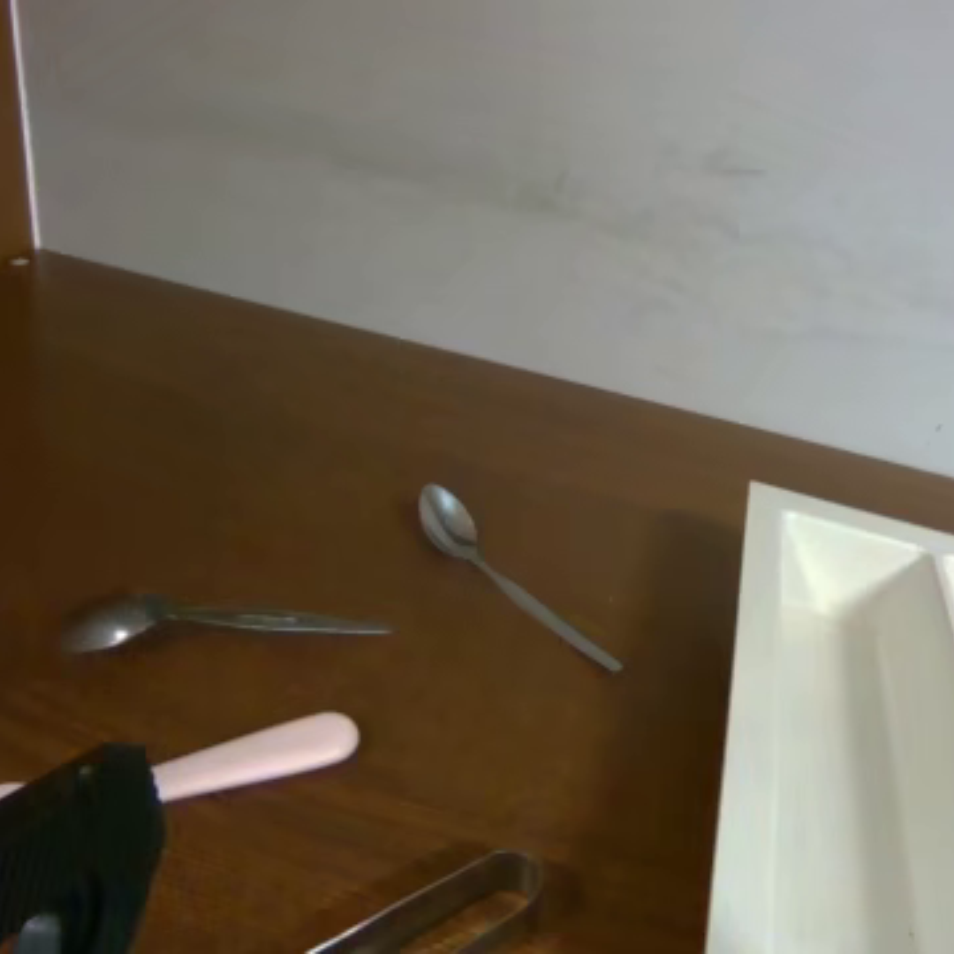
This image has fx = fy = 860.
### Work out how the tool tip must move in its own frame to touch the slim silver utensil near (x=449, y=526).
Left 6.2 cm; down 13.8 cm; forward 30.5 cm

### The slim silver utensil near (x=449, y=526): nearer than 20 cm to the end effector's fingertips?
No

